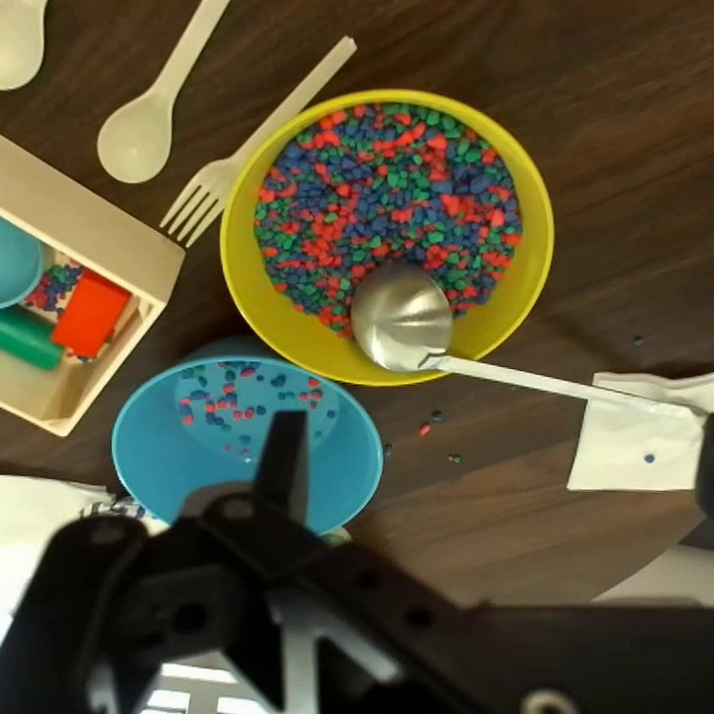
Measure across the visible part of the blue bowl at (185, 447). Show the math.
Real size ≈ 16.5 cm
Edge pixels: (115, 422), (380, 442)
Size in pixels = √((380 - 115)² + (442 - 422)²) = 266 px
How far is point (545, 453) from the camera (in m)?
0.565
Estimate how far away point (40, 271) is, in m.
0.415
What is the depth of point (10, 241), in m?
0.410
